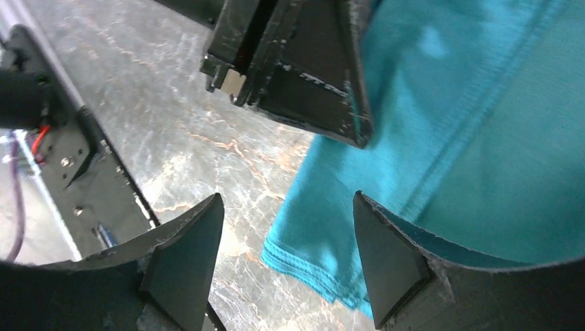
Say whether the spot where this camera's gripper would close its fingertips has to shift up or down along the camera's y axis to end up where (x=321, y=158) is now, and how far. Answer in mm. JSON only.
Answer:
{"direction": "up", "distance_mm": 22}

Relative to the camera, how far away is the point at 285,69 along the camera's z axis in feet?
0.43

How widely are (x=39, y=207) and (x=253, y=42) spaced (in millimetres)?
389

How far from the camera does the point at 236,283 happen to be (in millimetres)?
240

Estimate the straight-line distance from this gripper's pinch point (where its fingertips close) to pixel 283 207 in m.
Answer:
0.06

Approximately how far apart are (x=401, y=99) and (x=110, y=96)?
27.5 cm

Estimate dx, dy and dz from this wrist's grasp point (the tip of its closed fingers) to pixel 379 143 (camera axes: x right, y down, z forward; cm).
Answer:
(5.5, -3.1, 3.1)

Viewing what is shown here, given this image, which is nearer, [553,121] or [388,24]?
[553,121]

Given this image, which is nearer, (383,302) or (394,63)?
(383,302)

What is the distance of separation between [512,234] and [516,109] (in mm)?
66

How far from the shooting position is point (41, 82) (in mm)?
321

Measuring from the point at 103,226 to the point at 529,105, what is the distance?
1.191 feet

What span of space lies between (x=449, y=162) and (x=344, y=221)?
7.1 cm

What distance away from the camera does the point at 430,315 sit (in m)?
0.07

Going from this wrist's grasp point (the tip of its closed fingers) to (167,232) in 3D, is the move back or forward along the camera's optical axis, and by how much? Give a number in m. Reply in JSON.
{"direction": "back", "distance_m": 0.055}

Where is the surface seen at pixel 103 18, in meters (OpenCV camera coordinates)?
(-0.185, -0.147, 0.292)

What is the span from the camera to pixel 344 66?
0.14 meters

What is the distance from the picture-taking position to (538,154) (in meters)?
0.15

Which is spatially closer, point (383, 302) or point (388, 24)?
point (383, 302)

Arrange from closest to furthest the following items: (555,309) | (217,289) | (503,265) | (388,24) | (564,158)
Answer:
1. (555,309)
2. (503,265)
3. (564,158)
4. (388,24)
5. (217,289)

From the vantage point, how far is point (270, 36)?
11.5 cm

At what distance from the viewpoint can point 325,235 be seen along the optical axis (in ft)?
0.65

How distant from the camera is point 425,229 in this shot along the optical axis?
6.83 inches

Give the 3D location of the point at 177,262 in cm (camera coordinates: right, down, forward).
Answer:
(-3.4, 2.9, 8.9)

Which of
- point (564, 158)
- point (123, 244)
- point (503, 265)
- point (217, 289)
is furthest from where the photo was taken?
point (217, 289)

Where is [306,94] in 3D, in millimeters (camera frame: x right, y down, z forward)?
(7, -34, 142)

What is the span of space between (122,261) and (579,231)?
0.20 meters
